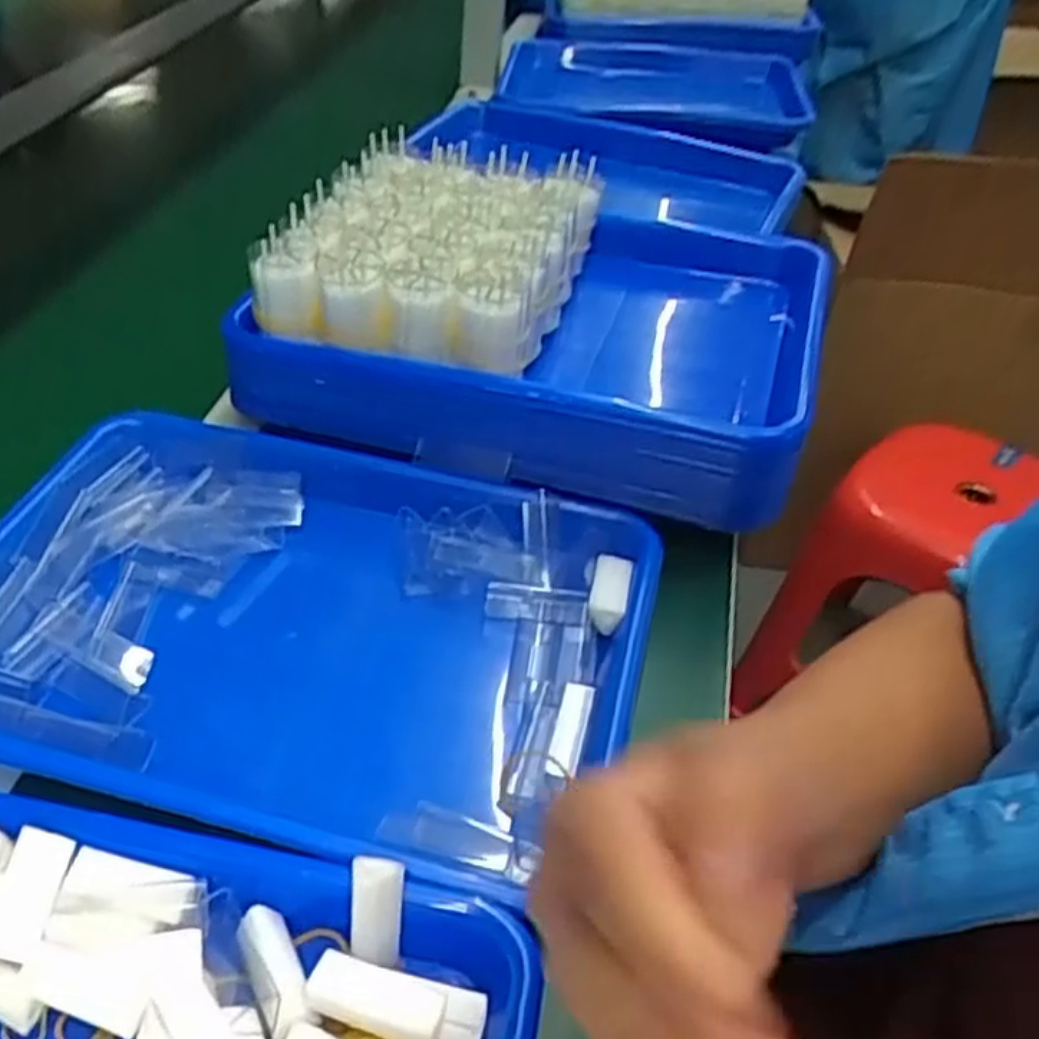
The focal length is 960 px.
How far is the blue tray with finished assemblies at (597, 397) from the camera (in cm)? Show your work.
Endpoints: (222, 321), (812, 405)
Real span ≈ 37.8 cm
Span in pixels = √((812 - 222)² + (405 - 321)²) = 596 px
Depth = focal length · real span / span in pixels = 960 · 37.8 / 596 = 60.9 cm
